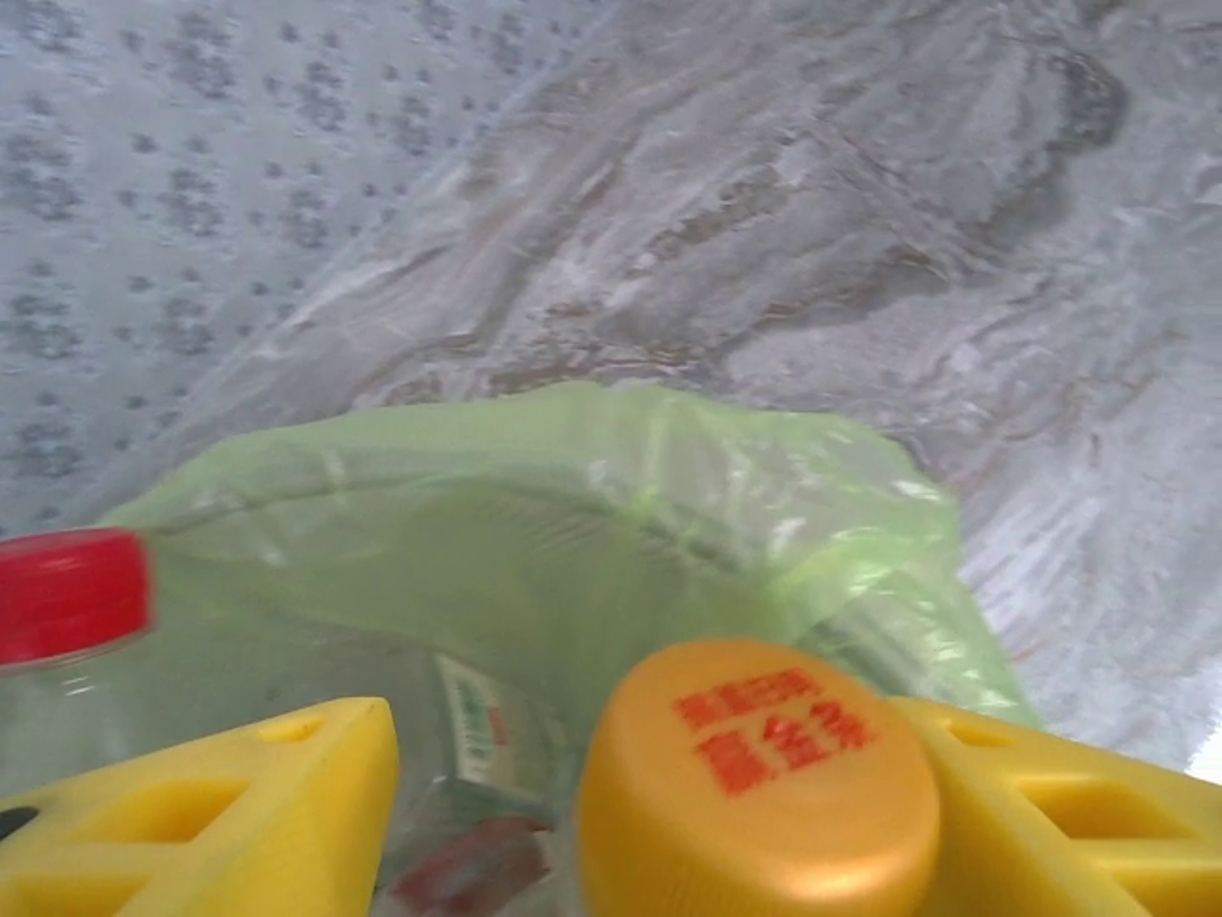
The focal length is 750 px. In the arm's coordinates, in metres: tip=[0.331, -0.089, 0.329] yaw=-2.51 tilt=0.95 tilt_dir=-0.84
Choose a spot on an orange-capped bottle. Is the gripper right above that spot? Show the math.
Orange-capped bottle: at (762, 784)
Spot straight below the gripper: (630, 741)
Error right in the picture ≈ 0.015 m
Error up in the picture ≈ -0.007 m
Picture right, in the arm's axes = (cos(yaw), sin(yaw)) = (cos(-2.51), sin(-2.51)) = (-0.807, -0.590)
Picture up, in the arm's axes = (-sin(yaw), cos(yaw)) = (0.590, -0.807)
Move = error right · picture right + error up · picture up = 0.015 · (-0.807, -0.590) + (-0.007) · (0.590, -0.807) = (-0.016, -0.003) m
Goal = tip + move = (0.331, -0.089) + (-0.016, -0.003) = (0.315, -0.092) m
Distance to move = √((-0.016)² + (-0.003)²) = 0.016 m
Lined up (within 0.02 m)? 0.016 < 0.02, so yes
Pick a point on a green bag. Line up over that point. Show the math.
Green bag: at (573, 486)
Spot straight below the gripper: (630, 741)
Error right in the picture ≈ -0.015 m
Error up in the picture ≈ 0.051 m
Picture right, in the arm's axes = (cos(yaw), sin(yaw)) = (cos(-2.51), sin(-2.51)) = (-0.807, -0.590)
Picture up, in the arm's axes = (-sin(yaw), cos(yaw)) = (0.590, -0.807)
Move = error right · picture right + error up · picture up = -0.015 · (-0.807, -0.590) + 0.051 · (0.590, -0.807) = (0.042, -0.032) m
Goal = tip + move = (0.331, -0.089) + (0.042, -0.032) = (0.373, -0.121) m
Distance to move = √(0.042² + (-0.032)²) = 0.053 m
Lined up before moving (within 0.02 m)? 0.053 ≥ 0.02, so no
